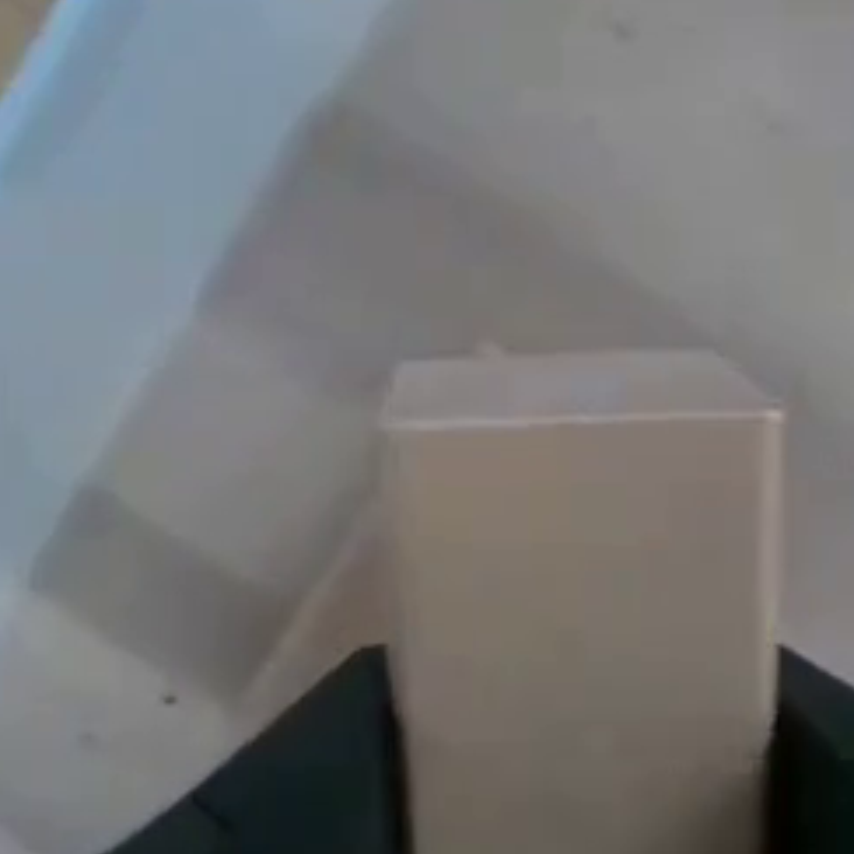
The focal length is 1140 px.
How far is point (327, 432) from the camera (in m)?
0.150
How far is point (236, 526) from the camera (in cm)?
15.2
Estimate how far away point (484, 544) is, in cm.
8.4
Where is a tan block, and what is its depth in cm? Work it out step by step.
Location: (579, 470)
Edges: (404, 726), (768, 726)
Apparent span = 768 − 404 = 364 px
True span ≈ 2.8 cm
Depth = focal length × true span ÷ apparent span = 1140 × 2.8 ÷ 364 = 8.8 cm
